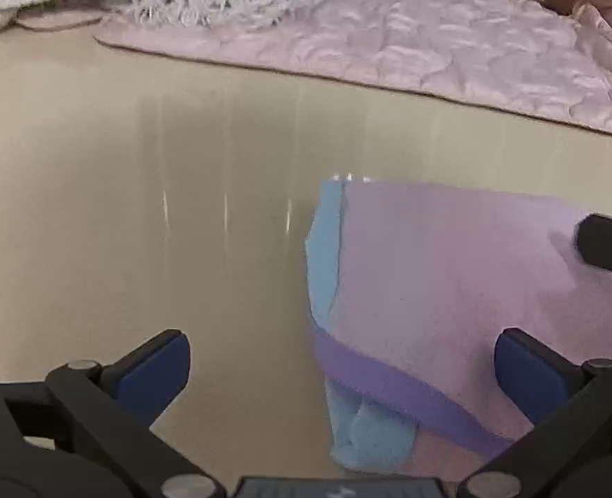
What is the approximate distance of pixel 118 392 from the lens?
0.326 ft

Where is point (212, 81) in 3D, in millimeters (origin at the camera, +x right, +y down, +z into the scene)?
(-65, -112, 338)

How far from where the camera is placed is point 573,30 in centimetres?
53.2

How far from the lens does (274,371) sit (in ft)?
0.588

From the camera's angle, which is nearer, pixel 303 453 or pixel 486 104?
pixel 303 453

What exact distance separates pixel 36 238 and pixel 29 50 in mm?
241

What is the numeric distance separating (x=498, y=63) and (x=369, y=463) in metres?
0.368

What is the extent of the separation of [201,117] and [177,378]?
0.208 meters

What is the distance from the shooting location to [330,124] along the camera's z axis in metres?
0.307

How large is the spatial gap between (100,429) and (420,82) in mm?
337

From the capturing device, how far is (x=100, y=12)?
41.0 cm

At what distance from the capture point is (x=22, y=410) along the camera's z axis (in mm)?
84

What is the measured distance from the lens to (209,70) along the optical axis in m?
0.350

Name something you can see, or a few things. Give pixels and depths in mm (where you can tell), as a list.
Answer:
- quilted pink blanket [415, 40]: 417 mm
- pink garment [492, 292]
- glossy beige table [66, 208]: 229 mm

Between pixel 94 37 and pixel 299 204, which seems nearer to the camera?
pixel 299 204

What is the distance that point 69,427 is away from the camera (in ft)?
0.269

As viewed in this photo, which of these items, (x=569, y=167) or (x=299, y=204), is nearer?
(x=299, y=204)

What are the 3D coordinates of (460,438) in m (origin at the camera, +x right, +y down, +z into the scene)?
(0.045, 0.058, 0.146)
